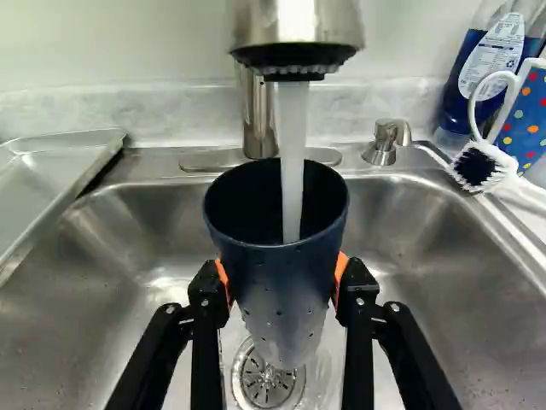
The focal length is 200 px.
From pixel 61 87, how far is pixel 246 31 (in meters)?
0.462

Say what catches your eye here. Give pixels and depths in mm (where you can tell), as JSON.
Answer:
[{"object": "dark blue cup", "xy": [281, 265], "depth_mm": 81}, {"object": "metal tray", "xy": [51, 175], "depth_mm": 323}, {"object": "scrub brush", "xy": [478, 166], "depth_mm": 253}, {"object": "dotted cup", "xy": [527, 115]}, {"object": "blue soap bottle", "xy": [486, 68], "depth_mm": 274}, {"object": "steel sink", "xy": [409, 256], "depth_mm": 347}]

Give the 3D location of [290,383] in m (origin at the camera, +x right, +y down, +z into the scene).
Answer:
(0.013, 0.218, 0.260)

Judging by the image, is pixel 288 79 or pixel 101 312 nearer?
pixel 288 79

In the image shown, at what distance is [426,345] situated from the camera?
0.319ft

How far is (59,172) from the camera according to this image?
0.327 metres

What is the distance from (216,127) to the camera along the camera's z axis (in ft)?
1.204

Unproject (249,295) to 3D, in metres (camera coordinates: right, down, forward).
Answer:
(-0.015, 0.039, 0.099)

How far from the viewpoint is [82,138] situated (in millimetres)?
353

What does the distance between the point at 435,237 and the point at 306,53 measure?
335 millimetres

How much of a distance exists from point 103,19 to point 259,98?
280mm

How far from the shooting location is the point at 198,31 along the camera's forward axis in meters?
0.295

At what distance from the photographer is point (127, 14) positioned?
0.276 meters

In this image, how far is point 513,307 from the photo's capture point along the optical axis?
0.206 metres

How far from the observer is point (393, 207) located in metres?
0.321

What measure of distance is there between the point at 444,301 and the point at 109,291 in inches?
19.79

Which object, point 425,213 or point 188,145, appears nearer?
point 425,213

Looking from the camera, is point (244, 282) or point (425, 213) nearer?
point (244, 282)
